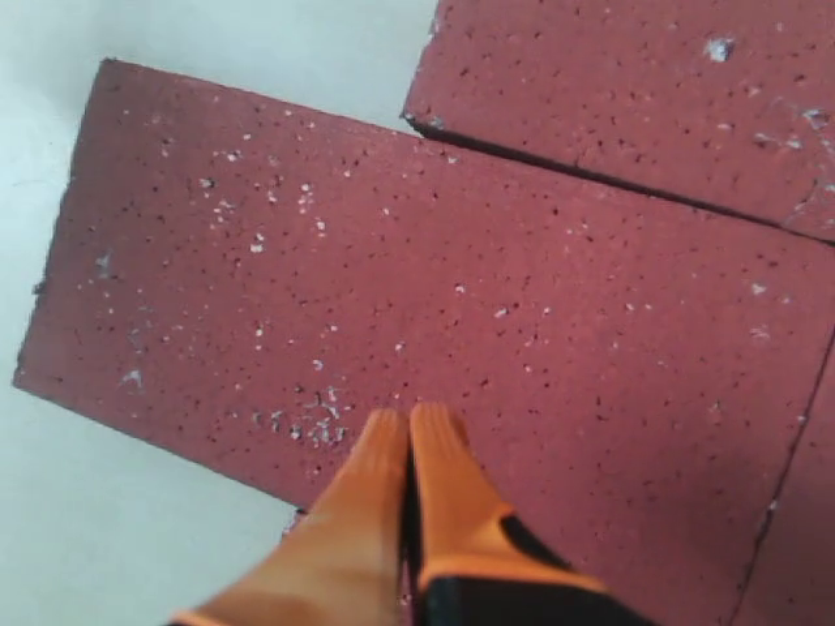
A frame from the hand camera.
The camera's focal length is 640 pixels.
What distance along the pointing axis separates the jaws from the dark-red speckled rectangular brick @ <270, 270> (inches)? 3.5 inches
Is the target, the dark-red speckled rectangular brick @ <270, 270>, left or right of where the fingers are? Left
